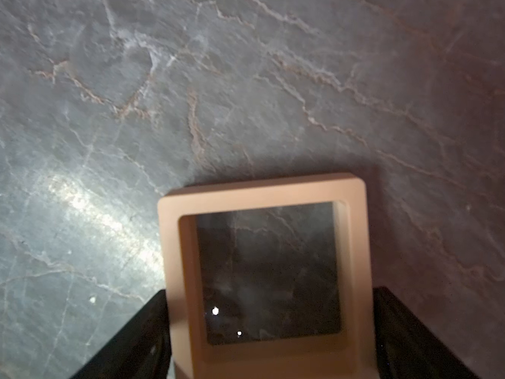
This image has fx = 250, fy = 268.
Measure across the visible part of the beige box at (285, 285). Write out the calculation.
Physical size ≈ 6.8 cm
Edges: (166, 294), (371, 280)
Size in the image = √((371 − 166)² + (294 − 280)²) = 205 px
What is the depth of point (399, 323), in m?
0.075
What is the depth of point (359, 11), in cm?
10.1
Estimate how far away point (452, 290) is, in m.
0.106
